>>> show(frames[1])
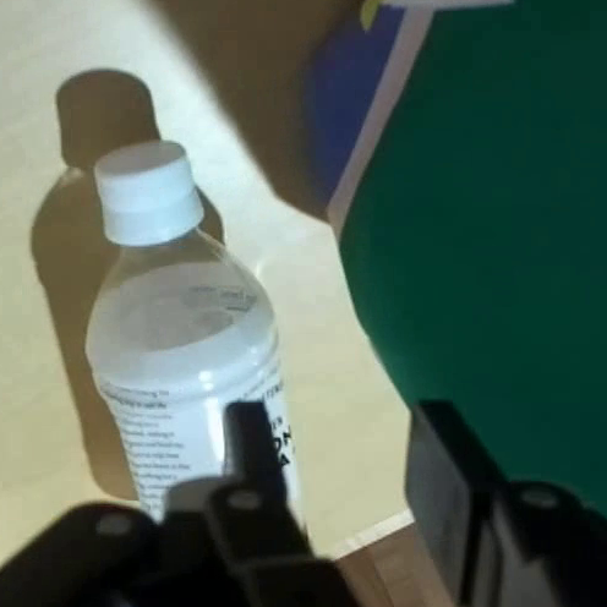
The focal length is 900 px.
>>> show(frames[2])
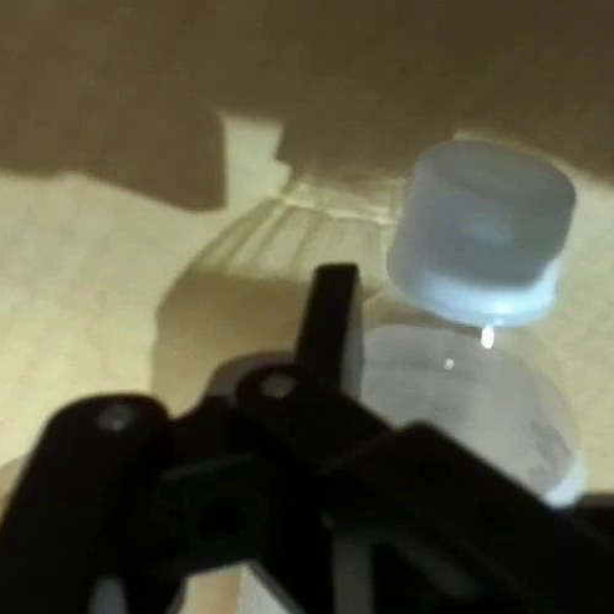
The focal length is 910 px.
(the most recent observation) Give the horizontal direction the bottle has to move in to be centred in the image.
Left.
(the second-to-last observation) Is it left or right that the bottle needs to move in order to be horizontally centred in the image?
Right.
